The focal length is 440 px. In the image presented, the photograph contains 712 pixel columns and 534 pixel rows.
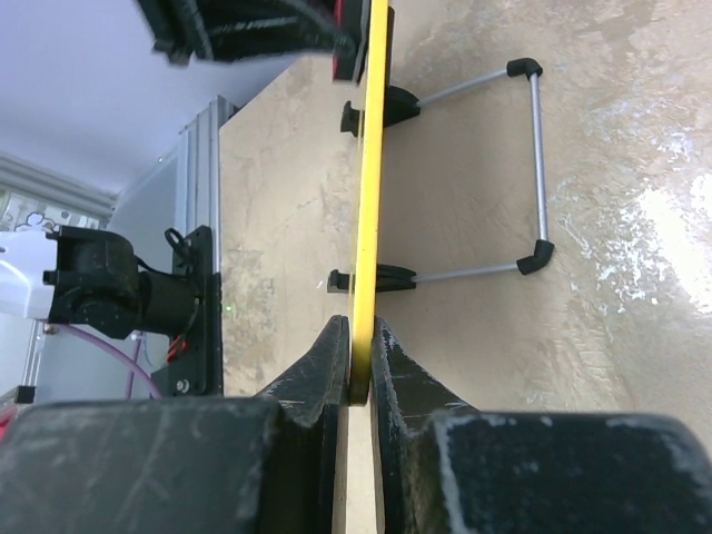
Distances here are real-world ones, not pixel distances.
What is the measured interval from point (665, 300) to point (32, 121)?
73.6 centimetres

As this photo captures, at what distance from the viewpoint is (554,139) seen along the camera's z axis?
11.23 inches

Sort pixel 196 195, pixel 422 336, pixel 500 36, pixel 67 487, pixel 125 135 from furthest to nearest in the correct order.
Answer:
pixel 125 135 > pixel 196 195 > pixel 500 36 > pixel 422 336 > pixel 67 487

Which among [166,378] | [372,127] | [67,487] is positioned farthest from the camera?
[166,378]

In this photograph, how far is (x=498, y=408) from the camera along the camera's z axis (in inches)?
10.38

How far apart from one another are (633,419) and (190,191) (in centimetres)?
61.0

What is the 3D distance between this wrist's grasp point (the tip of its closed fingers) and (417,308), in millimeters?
173

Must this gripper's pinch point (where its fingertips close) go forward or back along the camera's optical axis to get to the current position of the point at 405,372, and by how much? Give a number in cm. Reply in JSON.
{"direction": "back", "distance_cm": 5.1}

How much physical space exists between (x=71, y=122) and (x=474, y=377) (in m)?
0.63

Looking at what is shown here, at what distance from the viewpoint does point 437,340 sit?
30.1cm

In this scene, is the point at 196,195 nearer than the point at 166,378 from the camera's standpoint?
No

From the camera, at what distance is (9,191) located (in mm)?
646

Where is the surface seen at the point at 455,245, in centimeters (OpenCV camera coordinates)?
(6.4, -2.0, 31.1)

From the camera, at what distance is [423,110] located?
0.36 m

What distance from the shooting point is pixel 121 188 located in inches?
28.48

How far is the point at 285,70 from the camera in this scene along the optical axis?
1.686 ft

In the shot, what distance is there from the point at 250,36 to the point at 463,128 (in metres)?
0.17

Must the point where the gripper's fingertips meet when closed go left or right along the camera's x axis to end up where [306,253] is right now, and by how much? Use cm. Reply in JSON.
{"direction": "left", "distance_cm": 5.3}

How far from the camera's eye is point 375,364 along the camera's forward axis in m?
0.11

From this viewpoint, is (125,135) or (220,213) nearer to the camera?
(220,213)

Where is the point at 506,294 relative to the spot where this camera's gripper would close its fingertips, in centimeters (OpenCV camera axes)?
(9.2, -0.5, 13.0)

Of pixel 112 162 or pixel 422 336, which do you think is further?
pixel 112 162

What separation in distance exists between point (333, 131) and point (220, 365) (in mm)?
261

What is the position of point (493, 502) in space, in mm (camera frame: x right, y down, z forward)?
(9, 17, 31)

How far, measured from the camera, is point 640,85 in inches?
10.23

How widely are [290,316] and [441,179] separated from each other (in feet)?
0.59

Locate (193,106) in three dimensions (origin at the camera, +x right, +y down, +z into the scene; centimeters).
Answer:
(-23.8, -23.2, 60.0)
